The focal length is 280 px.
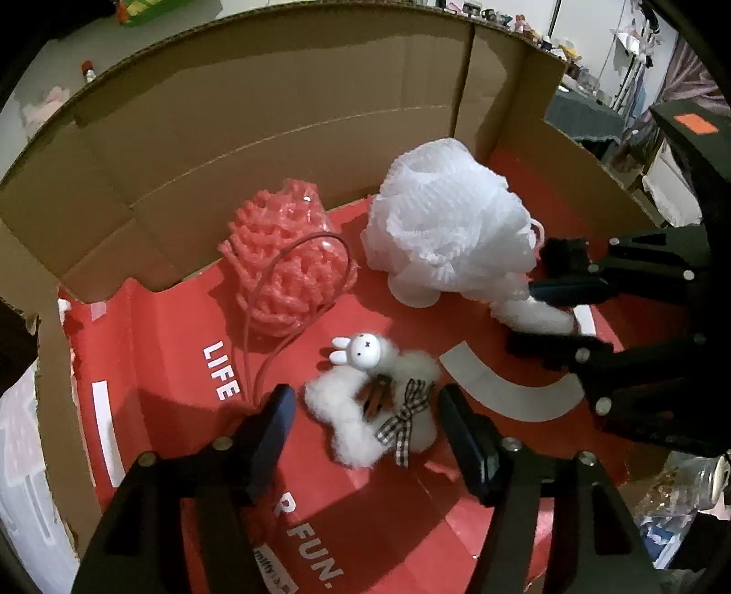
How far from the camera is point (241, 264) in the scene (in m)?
0.113

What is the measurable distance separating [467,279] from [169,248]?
16.3 cm

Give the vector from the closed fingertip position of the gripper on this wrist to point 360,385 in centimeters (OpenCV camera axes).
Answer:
(-0.3, -0.5, -1.1)

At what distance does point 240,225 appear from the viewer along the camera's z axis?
121 millimetres

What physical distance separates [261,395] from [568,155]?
0.266 m

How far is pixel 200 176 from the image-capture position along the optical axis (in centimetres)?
11.1

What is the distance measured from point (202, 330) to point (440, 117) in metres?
0.206

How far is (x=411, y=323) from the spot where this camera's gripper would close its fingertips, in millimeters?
44

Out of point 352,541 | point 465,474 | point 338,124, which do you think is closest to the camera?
point 465,474

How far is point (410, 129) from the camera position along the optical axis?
0.152m

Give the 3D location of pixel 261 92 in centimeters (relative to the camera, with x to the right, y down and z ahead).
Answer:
(-4.8, -10.3, 9.1)

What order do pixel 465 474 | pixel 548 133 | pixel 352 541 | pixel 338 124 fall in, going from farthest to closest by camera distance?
pixel 548 133 → pixel 338 124 → pixel 352 541 → pixel 465 474

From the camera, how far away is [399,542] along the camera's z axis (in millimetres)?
99

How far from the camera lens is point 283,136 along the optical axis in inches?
4.68

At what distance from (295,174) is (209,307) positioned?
0.308 feet

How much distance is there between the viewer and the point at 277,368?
5.34 inches

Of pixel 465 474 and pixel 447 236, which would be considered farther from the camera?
pixel 447 236

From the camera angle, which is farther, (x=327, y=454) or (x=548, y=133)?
(x=548, y=133)

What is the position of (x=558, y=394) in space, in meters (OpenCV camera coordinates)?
(0.114, 0.046, 0.134)

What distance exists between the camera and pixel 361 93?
0.116 metres

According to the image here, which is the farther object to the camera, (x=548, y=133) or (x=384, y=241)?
(x=548, y=133)

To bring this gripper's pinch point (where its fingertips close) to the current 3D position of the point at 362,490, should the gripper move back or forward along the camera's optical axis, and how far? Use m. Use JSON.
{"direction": "back", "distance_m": 0.019}

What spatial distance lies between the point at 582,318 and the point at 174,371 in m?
0.265

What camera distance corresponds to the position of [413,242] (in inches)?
4.65

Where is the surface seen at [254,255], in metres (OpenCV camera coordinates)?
(-0.048, -0.026, 0.110)

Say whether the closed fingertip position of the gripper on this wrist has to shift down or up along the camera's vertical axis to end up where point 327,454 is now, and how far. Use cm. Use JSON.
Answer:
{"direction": "down", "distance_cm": 2.9}

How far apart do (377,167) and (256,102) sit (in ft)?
0.311
